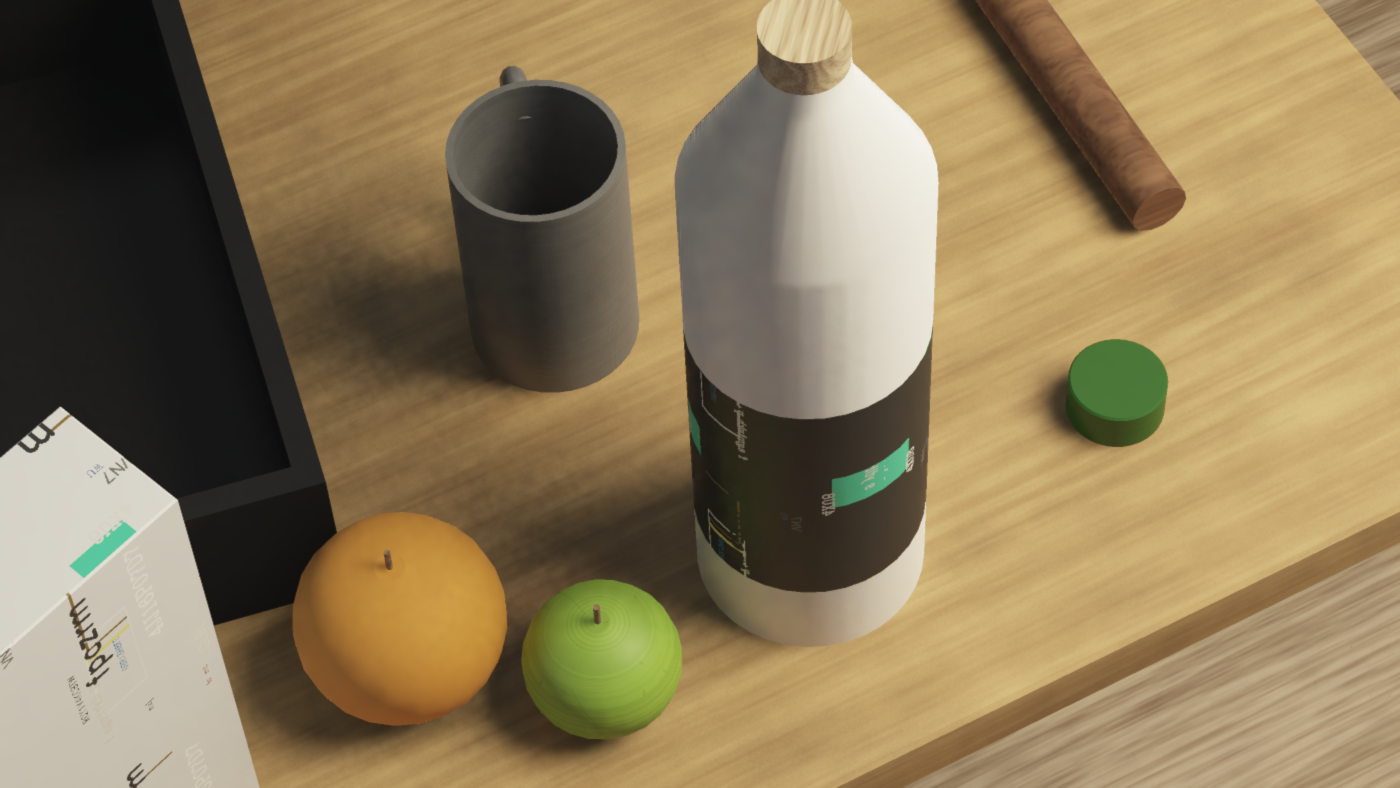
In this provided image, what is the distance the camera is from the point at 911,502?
1295 mm

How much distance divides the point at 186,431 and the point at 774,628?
0.253 metres

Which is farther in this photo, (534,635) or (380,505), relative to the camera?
(380,505)

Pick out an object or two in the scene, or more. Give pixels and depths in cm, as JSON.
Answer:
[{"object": "mug", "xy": [546, 266], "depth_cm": 134.2}]

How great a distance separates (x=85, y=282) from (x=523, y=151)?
198 mm

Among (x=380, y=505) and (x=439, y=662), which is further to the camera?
(x=380, y=505)

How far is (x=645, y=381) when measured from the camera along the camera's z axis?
1.414m

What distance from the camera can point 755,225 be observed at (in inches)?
45.05

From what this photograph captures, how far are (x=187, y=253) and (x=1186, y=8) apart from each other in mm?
438

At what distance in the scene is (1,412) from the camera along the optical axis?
141.1cm

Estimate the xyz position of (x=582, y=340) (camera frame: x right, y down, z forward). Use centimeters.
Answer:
(-4.6, -2.1, 138.7)

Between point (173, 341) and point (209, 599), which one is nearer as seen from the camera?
point (209, 599)

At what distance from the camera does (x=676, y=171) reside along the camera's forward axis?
3.862 feet

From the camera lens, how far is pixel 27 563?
1.138 meters

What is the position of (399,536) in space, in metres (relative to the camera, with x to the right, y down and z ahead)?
(-0.110, 0.052, 1.291)

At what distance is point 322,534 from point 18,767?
195 millimetres

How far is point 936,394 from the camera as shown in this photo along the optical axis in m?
1.406

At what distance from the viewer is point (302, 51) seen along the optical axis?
1.517m
